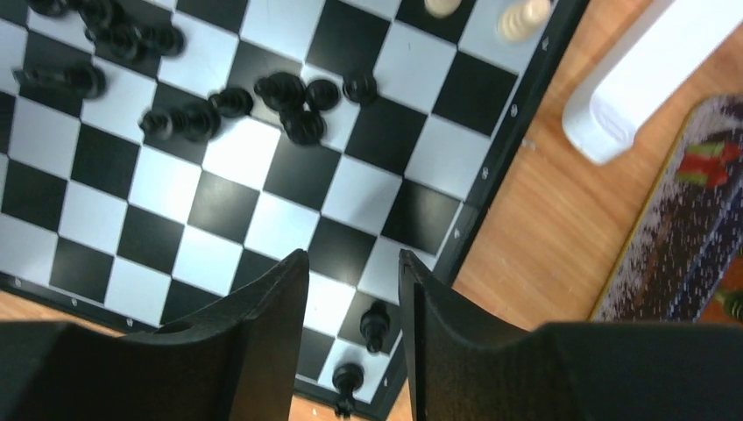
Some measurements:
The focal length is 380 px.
| the board at column 148, row 223 distance to camera | 19 cm |
| the black pawn at column 323, row 94 / the board at column 148, row 223 distance | 11 cm |
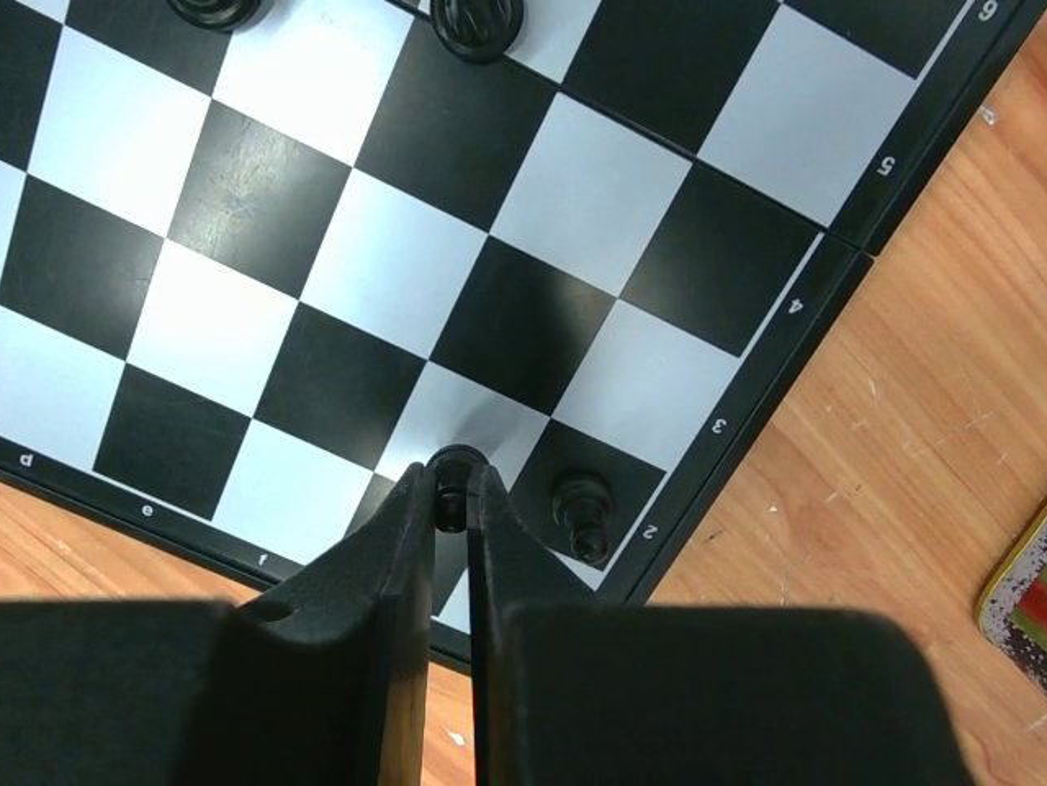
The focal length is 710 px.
| the black pawn at column 583, row 498 distance to camera | 16 cm |
| the black pawn at column 583, row 498 / the board at column 206, row 266 distance | 10 cm |
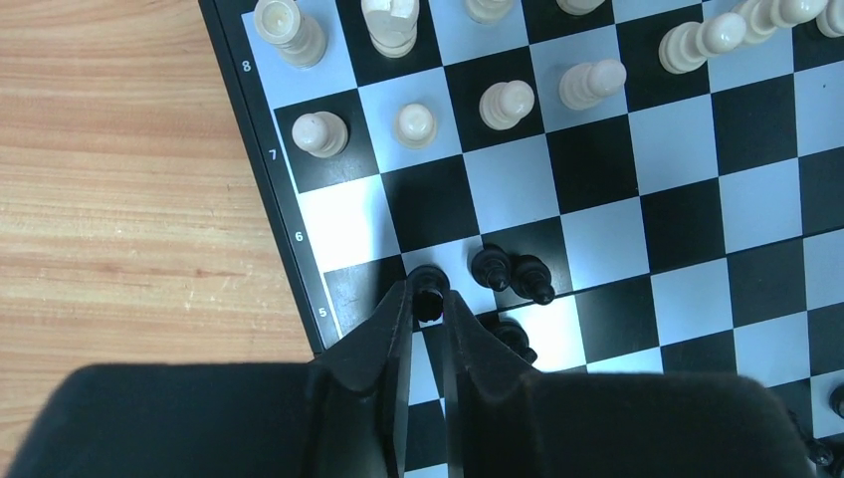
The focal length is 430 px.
| the black pawn at column 531, row 274 distance to camera | 16 cm |
| the board at column 666, row 189 / the black pawn at column 531, row 274 distance | 6 cm |
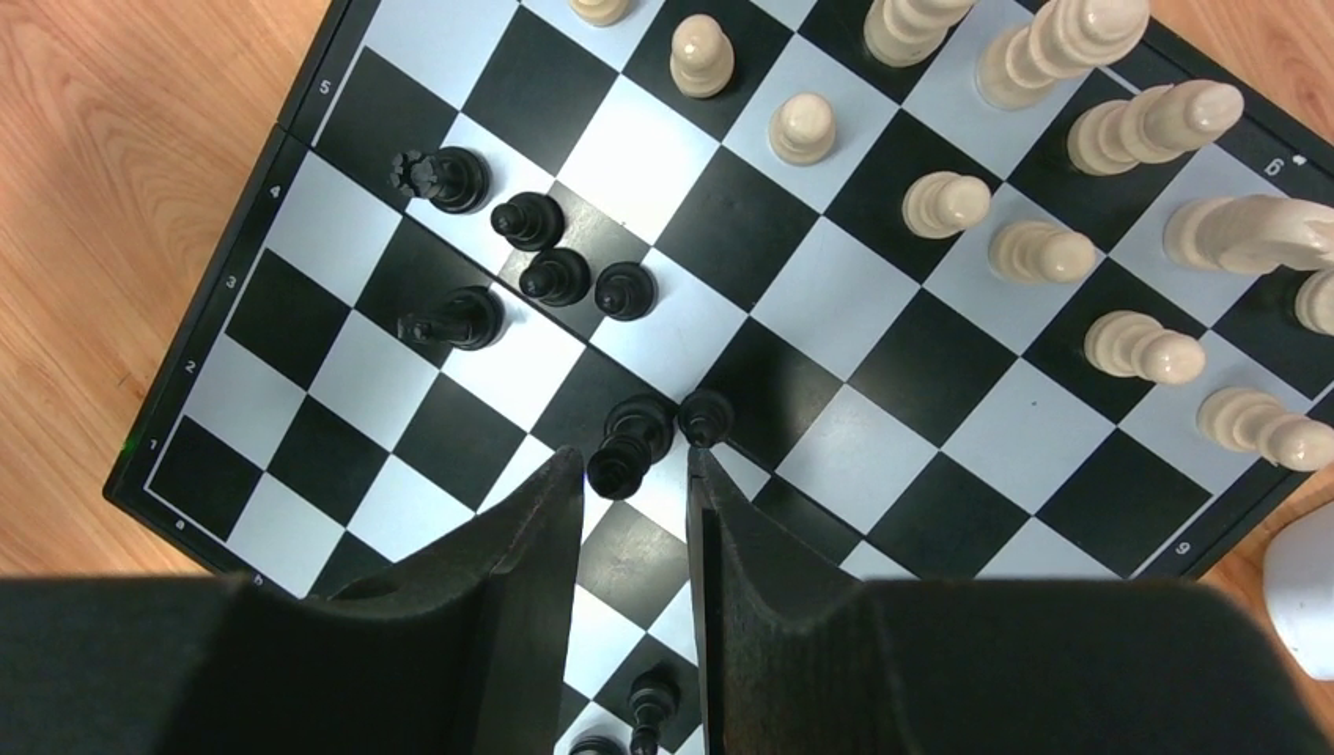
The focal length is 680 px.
| the black pawn at column 526, row 219 distance to camera | 17 cm |
| the black pawn at column 526, row 219 / the board at column 957, row 460 distance | 13 cm |
